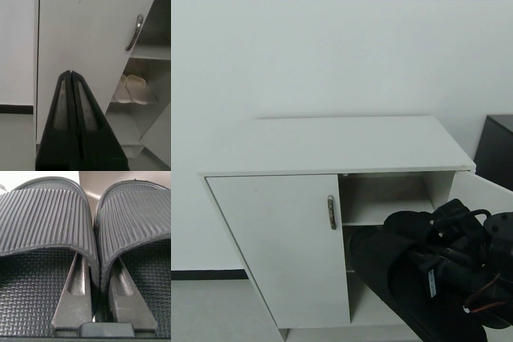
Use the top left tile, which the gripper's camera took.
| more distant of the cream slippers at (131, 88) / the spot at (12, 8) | the cream slippers at (131, 88) |
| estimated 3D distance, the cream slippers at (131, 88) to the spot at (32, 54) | 43.8 cm |
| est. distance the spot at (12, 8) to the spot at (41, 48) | 30.8 cm |
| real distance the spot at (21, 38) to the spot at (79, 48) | 35.4 cm |
